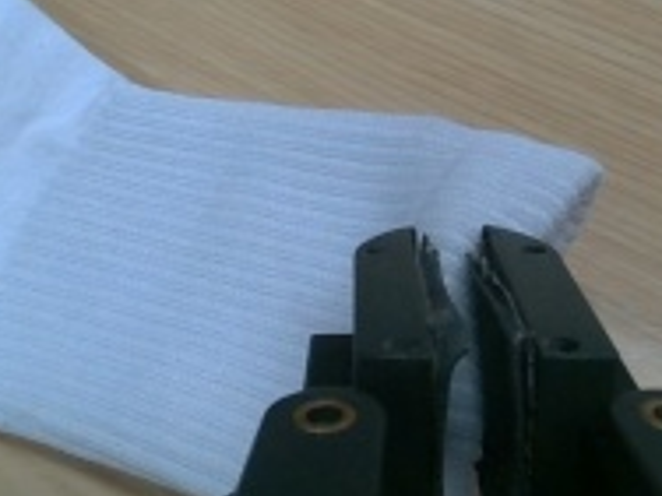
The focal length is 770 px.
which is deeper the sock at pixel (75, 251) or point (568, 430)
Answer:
sock at pixel (75, 251)
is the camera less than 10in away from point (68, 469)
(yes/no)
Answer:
Yes
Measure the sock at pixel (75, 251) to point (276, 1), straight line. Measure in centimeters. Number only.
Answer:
7.9
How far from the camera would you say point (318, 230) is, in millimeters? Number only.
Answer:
119
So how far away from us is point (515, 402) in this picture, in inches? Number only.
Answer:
3.0
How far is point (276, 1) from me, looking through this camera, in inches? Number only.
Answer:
7.1
